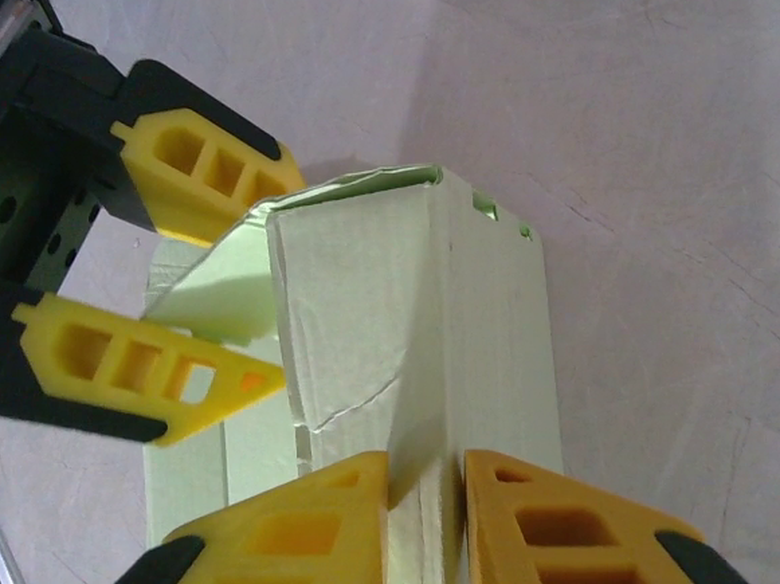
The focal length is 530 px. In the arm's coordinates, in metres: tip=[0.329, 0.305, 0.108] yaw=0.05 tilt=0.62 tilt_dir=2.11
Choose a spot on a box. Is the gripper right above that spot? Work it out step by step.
Box: at (453, 308)
Going straight down, the gripper lands at: (427, 481)
Gap right in the image ≈ 0.006 m
Gap up in the image ≈ 0.031 m
Image right, in the arm's axes = (cos(yaw), sin(yaw)) = (cos(0.05), sin(0.05)) = (0.999, 0.050)
Image up, in the arm's axes = (-sin(yaw), cos(yaw)) = (-0.050, 0.999)
Move = gap right × image right + gap up × image up = 0.006 × (0.999, 0.050) + 0.031 × (-0.050, 0.999) = (0.004, 0.031) m
New position = tip + move = (0.329, 0.305) + (0.004, 0.031) = (0.333, 0.336) m
Distance to move = √(0.004² + 0.031²) = 0.031 m
Lined up (within 0.02 m)? 0.031 ≥ 0.02, so no
